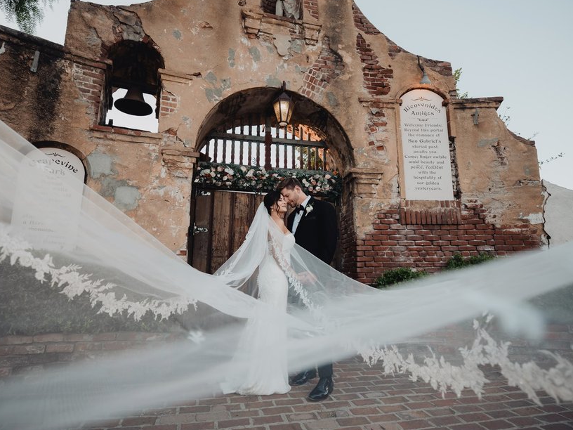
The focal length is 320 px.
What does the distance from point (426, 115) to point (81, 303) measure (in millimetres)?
6487

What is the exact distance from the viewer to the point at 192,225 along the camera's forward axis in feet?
19.1

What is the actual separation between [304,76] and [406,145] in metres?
2.37

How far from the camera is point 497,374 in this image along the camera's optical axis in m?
2.16

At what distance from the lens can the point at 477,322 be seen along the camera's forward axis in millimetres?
2105

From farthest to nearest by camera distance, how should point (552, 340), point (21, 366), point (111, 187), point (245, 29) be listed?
point (245, 29)
point (111, 187)
point (21, 366)
point (552, 340)

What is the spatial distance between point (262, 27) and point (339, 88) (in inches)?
72.5

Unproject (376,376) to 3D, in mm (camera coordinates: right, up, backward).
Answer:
(952, -1727, -3506)

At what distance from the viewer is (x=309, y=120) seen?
6.77 m

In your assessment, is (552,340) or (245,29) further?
(245,29)

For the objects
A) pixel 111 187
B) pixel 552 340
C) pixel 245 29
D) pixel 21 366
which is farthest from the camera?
pixel 245 29

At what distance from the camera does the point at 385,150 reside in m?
6.22

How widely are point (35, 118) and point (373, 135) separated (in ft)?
18.5

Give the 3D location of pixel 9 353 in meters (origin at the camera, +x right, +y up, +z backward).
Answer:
(-2.36, -1.17, -2.69)

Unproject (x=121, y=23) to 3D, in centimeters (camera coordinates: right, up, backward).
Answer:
(-283, 327, -540)

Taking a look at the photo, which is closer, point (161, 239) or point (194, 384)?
point (194, 384)

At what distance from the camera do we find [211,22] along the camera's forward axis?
585cm

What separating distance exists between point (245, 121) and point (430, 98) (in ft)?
12.3

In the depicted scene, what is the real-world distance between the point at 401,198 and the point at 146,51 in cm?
540

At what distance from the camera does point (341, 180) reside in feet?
21.2

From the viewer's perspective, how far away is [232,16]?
5.98 m

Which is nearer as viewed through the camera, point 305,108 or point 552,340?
point 552,340

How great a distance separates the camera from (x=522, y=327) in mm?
1954
